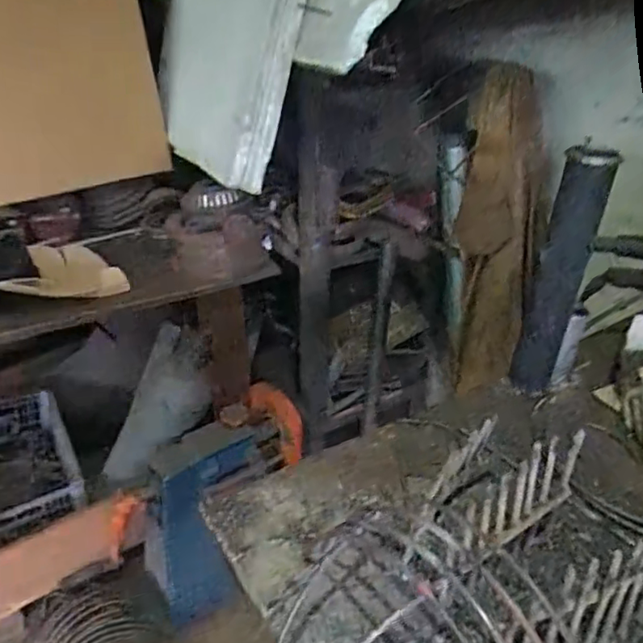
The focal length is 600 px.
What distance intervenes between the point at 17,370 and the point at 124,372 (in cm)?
32.0

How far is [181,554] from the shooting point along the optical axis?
4.581 ft

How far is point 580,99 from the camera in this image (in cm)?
109.1

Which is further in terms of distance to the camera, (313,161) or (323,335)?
(323,335)

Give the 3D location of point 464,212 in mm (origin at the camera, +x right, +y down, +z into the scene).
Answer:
(290, -221, 1212)

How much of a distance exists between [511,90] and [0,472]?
1534mm

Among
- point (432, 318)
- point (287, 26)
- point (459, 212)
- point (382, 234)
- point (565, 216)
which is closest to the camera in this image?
point (565, 216)

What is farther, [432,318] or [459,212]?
[432,318]

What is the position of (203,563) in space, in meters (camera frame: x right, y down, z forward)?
(-0.277, 0.566, 1.397)

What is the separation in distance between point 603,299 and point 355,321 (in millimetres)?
707

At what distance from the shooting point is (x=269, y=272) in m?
1.39

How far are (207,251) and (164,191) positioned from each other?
31.1cm

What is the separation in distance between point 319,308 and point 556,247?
98.5 centimetres

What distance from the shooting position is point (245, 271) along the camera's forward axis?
1.39m

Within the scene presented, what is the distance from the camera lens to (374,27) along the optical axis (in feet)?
3.27

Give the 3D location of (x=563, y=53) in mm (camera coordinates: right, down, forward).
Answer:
(448, -496, 1105)

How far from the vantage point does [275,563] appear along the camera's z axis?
0.51 meters

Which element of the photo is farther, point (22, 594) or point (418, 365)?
point (418, 365)

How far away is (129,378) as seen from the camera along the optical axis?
194.7cm

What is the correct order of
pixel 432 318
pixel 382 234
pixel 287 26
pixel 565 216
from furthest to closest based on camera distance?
pixel 432 318, pixel 382 234, pixel 287 26, pixel 565 216

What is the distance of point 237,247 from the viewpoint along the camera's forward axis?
1356 mm

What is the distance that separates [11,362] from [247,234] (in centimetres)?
98.9

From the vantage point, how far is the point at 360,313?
157.1 cm
